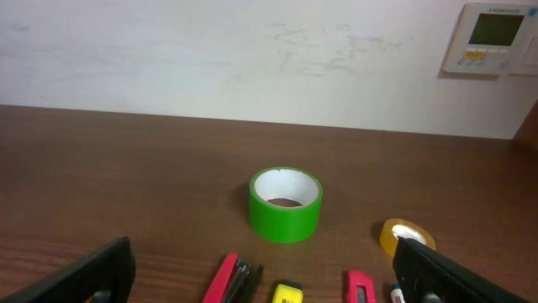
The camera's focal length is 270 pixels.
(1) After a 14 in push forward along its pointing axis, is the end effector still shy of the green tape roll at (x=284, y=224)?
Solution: no
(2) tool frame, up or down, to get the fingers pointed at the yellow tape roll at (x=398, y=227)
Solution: down
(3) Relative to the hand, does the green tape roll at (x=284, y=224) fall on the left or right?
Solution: right
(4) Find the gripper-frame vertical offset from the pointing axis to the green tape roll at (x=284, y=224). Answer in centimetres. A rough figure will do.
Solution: 13 cm down
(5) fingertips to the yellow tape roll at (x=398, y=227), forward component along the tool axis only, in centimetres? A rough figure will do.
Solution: approximately 19 cm
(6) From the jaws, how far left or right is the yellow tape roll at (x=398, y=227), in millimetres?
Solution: 157 mm right
